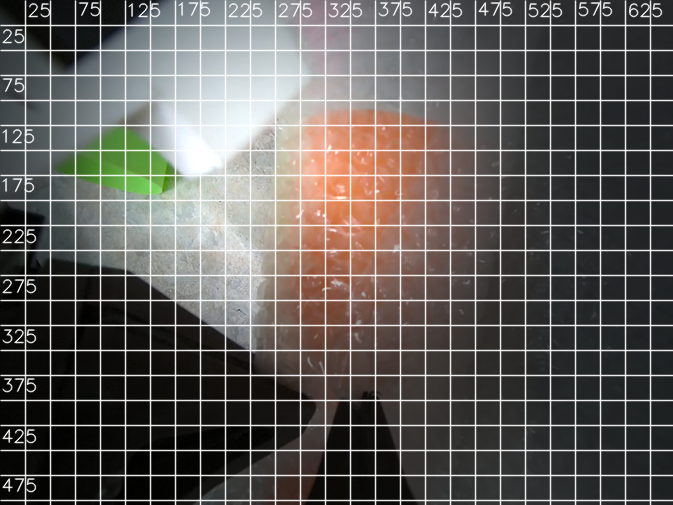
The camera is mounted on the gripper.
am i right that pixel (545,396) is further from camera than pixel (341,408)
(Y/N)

Y

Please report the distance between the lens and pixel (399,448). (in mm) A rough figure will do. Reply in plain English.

Its depth is about 123mm.

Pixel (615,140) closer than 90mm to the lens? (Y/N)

N

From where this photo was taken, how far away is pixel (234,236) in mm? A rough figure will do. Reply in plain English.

Its depth is about 222mm.

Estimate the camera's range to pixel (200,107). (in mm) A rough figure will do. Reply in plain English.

About 51mm from the camera.

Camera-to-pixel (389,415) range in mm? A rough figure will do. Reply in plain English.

Depth: 120mm.

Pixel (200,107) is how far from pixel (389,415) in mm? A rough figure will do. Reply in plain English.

roughly 122mm

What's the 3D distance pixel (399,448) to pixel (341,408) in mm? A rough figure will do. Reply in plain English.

Around 60mm.

